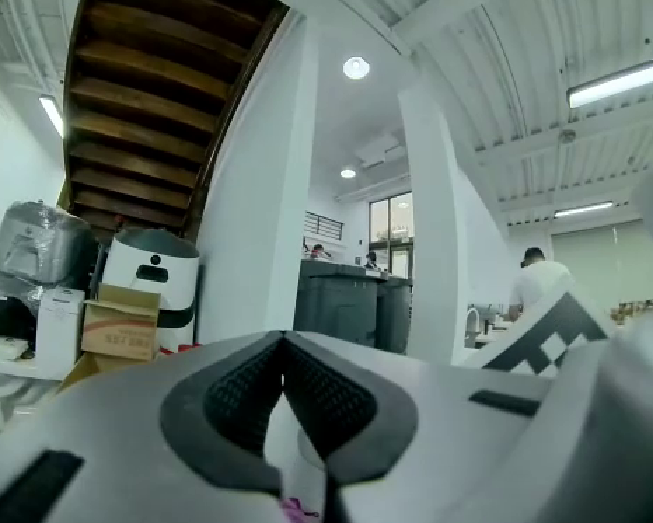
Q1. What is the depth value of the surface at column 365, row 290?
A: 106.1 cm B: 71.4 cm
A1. A

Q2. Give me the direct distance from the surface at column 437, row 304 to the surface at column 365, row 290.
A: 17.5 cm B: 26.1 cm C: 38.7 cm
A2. C

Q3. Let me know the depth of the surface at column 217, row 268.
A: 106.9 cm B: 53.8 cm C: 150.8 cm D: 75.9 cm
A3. A

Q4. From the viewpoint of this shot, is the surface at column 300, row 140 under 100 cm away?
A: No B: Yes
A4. B

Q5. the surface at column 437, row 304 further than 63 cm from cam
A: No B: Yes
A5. B

